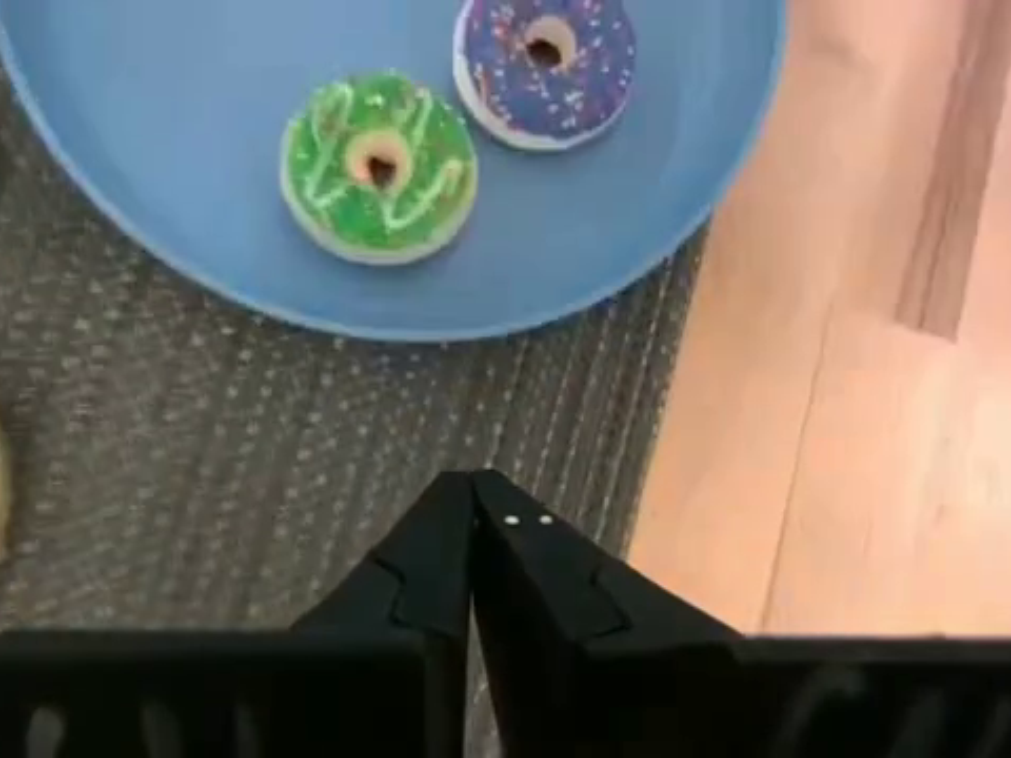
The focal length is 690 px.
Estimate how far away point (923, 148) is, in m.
0.21
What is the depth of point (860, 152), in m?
0.21
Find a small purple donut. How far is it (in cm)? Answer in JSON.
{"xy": [544, 51], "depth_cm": 17.7}
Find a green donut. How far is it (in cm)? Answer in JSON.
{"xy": [375, 150], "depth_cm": 16.4}
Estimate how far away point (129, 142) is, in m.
0.17
